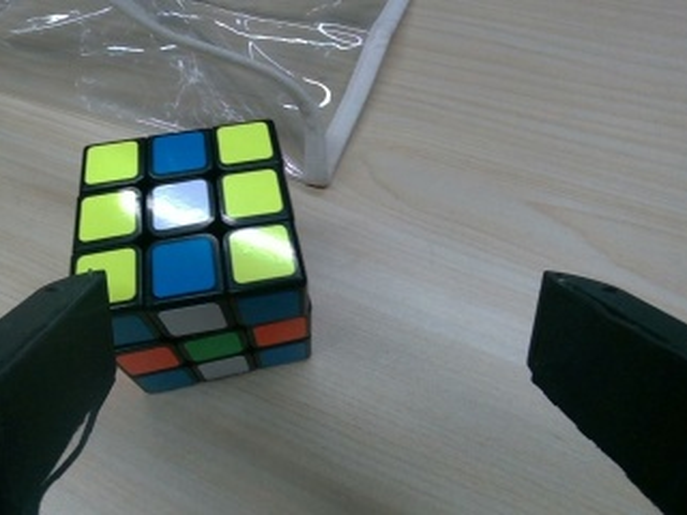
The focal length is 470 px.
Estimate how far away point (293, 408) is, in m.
0.15
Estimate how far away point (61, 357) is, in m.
0.07
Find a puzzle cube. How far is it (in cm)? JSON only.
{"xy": [187, 232], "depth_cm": 11.6}
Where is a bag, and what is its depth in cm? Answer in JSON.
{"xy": [159, 65], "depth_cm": 24.2}
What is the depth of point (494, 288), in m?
0.17
